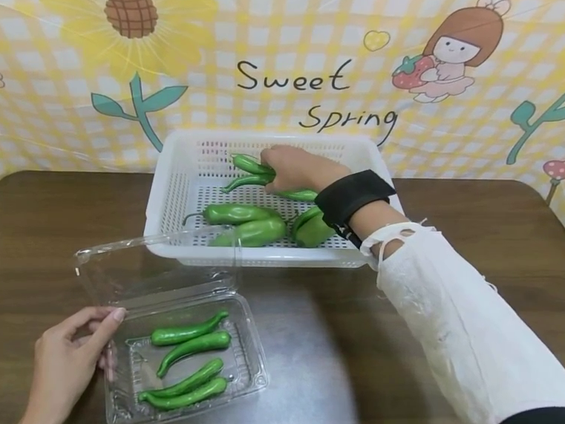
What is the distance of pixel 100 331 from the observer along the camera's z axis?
385mm

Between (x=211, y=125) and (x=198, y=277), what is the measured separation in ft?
0.895

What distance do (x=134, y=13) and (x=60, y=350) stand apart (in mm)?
408

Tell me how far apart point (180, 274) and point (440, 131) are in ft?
1.621

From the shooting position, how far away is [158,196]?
1.598ft

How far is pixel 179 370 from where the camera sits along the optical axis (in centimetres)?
44.8

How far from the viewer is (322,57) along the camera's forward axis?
0.482m

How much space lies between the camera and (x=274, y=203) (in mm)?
638

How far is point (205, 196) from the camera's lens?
63.1 centimetres

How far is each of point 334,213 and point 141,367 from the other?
0.315 meters

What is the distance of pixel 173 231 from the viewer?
0.509 meters

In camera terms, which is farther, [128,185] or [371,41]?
[128,185]

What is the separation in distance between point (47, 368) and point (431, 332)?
1.186ft

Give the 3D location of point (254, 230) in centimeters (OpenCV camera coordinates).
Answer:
(-4.3, 3.1, 54.3)

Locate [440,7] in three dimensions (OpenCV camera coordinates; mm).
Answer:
(185, -267, 445)

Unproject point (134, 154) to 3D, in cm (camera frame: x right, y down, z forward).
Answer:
(-25.4, -10.9, 60.6)

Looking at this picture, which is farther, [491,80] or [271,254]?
[491,80]

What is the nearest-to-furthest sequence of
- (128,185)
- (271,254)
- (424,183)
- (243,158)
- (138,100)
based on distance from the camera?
(271,254), (138,100), (243,158), (128,185), (424,183)

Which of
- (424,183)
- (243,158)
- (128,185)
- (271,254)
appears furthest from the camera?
(424,183)

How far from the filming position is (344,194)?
0.404 metres

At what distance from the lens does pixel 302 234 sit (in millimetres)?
562

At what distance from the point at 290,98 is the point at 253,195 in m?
0.195

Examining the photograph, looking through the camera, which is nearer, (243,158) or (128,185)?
(243,158)
